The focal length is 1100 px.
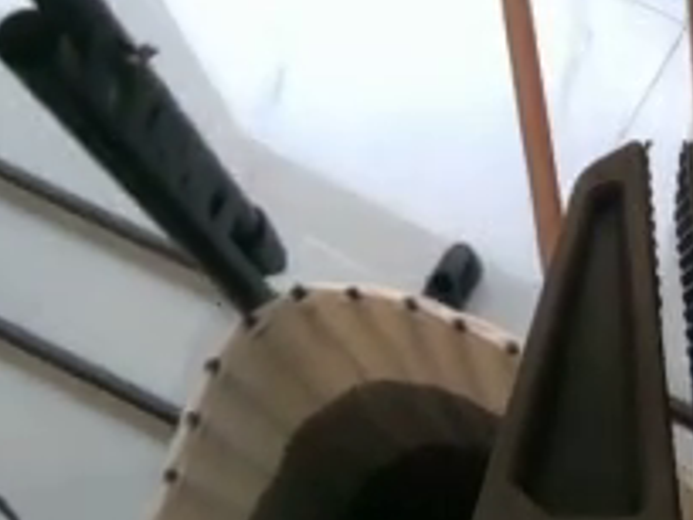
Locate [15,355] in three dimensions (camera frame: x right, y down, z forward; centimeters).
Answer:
(-27.8, 8.1, 102.7)

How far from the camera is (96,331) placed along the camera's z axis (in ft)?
3.357

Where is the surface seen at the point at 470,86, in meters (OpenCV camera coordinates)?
(0.123, -0.170, 1.074)

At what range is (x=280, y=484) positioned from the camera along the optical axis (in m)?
0.718

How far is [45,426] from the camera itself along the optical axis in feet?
3.280

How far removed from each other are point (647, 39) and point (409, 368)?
538mm

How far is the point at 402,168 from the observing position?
3.493 feet

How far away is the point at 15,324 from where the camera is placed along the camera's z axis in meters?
1.022

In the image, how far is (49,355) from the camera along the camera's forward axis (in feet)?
3.296

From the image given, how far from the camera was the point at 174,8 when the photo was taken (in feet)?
3.838

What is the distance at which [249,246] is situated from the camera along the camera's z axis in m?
0.599

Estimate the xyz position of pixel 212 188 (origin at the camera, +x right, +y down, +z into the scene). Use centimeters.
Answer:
(-6.0, -3.4, 53.6)

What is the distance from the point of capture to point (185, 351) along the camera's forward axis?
100.6cm

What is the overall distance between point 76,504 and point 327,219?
327 mm

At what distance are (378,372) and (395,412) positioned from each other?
2.60 inches
